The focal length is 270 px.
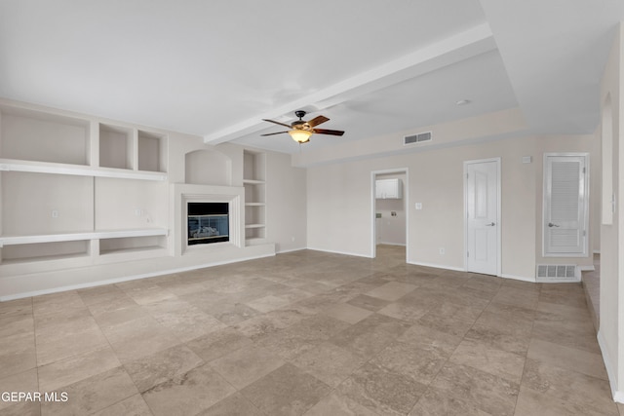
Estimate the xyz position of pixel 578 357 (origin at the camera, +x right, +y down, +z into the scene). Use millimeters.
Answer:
(2326, 1301, 2393)

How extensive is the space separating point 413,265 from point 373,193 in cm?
201

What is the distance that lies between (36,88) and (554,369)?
6.51 metres

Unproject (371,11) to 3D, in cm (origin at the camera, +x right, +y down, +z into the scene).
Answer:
(49, -160, 222)

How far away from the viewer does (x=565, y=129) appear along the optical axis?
4.35 metres

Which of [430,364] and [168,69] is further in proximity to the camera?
[168,69]

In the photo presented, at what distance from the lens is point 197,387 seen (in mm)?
2010

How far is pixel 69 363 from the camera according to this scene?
7.64 ft

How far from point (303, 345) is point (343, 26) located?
2942 mm

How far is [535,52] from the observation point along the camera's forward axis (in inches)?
90.6

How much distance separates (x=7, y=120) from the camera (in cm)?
436

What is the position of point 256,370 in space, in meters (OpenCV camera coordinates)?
(-0.44, 1.31, 2.21)

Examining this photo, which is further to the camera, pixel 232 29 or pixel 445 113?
pixel 445 113

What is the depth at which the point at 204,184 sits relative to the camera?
6.28 m

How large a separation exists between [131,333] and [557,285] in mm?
6073

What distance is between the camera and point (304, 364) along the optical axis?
2.29 meters

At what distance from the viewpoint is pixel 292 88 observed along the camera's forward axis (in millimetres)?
3668

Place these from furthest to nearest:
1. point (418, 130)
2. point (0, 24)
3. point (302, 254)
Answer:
point (302, 254) → point (418, 130) → point (0, 24)

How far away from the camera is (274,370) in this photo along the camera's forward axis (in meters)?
2.21

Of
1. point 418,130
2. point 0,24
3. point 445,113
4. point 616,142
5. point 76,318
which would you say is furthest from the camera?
point 418,130

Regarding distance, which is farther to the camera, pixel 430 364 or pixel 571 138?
pixel 571 138

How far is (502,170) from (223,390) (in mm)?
5463

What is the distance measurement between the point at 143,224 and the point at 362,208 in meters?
5.03
